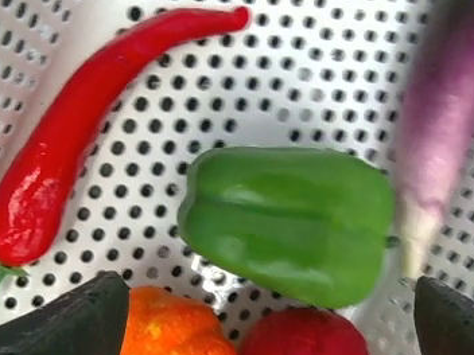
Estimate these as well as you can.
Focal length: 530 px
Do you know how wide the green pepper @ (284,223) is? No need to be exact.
Approx. 6 cm
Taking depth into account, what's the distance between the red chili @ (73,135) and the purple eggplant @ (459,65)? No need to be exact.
Approx. 18 cm
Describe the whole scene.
Several vegetable-like items sit on a white surface full of small round holes. A green pepper is in the middle, with a long red chili to the left, a long purple item on the right, and orange and red rounded items along the bottom. Dark gripper tips show at the lower corners.
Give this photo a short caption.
Colorful vegetables in a white basket
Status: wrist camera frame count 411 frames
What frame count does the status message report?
The status message reports 411 frames.
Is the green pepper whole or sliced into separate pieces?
Whole
